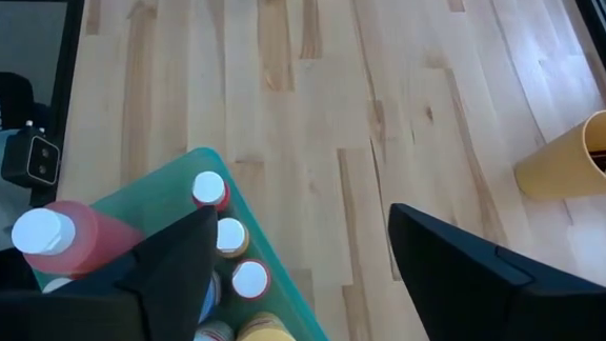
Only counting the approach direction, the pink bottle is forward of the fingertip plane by four inches.
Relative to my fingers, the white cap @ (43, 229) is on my left.
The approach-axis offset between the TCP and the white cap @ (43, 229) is three inches.
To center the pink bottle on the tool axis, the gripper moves six inches left and three inches down.
